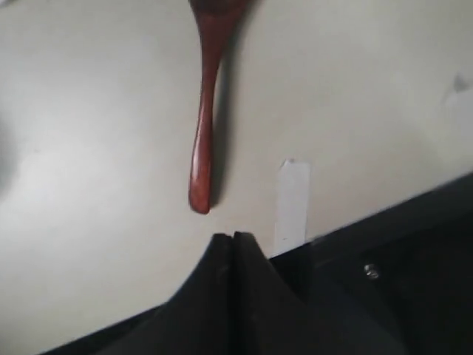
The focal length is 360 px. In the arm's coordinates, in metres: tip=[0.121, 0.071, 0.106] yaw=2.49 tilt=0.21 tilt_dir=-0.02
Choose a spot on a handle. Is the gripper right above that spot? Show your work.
Handle: pixel (201, 166)
Going straight down, the gripper lands at: (265, 130)
Error right in the picture ≈ -0.036 m
Error up in the picture ≈ -0.021 m
Picture right, in the arm's axes = (cos(yaw), sin(yaw)) = (cos(2.49), sin(2.49)) = (-0.795, 0.606)
Picture up, in the arm's axes = (-sin(yaw), cos(yaw)) = (-0.606, -0.795)
Move = error right × picture right + error up × picture up = -0.036 × (-0.795, 0.606) + (-0.021) × (-0.606, -0.795) = (0.041, -0.005) m
Goal = tip + move = (0.121, 0.071) + (0.041, -0.005) = (0.162, 0.066) m
Length of the move = √(0.041² + (-0.005)²) = 0.041 m
Lined up (within 0.02 m)? 0.041 ≥ 0.02, so no
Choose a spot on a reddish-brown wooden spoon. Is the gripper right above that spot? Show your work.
Reddish-brown wooden spoon: pixel (217, 16)
Going straight down, the gripper lands at: (265, 130)
Error right in the picture ≈ -0.029 m
Error up in the picture ≈ 0.064 m
Picture right, in the arm's axes = (cos(yaw), sin(yaw)) = (cos(2.49), sin(2.49)) = (-0.795, 0.606)
Picture up, in the arm's axes = (-sin(yaw), cos(yaw)) = (-0.606, -0.795)
Move = error right × picture right + error up × picture up = -0.029 × (-0.795, 0.606) + 0.064 × (-0.606, -0.795) = (-0.016, -0.068) m
Goal = tip + move = (0.121, 0.071) + (-0.016, -0.068) = (0.105, 0.003) m
Length of the move = √((-0.016)² + (-0.068)²) = 0.070 m
Lined up (within 0.02 m)? 0.070 ≥ 0.02, so no
